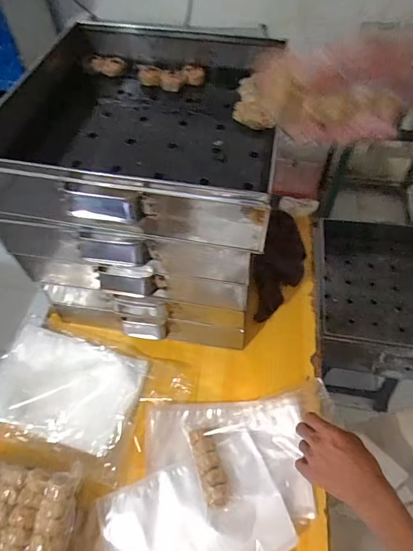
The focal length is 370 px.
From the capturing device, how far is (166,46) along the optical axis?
652mm

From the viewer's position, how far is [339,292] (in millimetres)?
1074

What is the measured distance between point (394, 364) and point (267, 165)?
0.652 metres

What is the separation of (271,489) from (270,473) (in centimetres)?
2.1

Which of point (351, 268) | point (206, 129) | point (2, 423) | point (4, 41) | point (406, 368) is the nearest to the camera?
point (206, 129)

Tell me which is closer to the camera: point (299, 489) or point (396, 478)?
point (299, 489)

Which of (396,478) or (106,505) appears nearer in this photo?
(106,505)

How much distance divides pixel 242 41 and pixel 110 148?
29.9 centimetres

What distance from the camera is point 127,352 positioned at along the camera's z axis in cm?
75.1

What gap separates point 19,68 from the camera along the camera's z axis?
1.318m

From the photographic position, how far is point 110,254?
0.547 m

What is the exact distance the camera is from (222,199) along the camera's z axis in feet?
1.398

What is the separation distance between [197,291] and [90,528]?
407 mm

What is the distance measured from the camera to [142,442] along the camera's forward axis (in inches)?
25.72

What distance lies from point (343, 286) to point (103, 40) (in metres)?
0.863

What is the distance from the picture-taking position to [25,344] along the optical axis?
0.753 m

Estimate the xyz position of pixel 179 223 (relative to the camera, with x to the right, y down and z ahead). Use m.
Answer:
(-0.034, -0.067, 0.466)

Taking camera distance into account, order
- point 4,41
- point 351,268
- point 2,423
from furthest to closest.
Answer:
point 4,41 > point 351,268 > point 2,423

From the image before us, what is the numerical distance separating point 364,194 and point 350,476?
1.885 metres

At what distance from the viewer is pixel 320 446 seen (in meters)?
0.516

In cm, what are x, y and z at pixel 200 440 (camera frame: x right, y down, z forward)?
(-1.0, 27.5, 63.3)

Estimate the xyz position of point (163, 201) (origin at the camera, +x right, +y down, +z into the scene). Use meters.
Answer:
(-0.051, -0.090, 0.439)

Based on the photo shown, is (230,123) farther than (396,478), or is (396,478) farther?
(396,478)
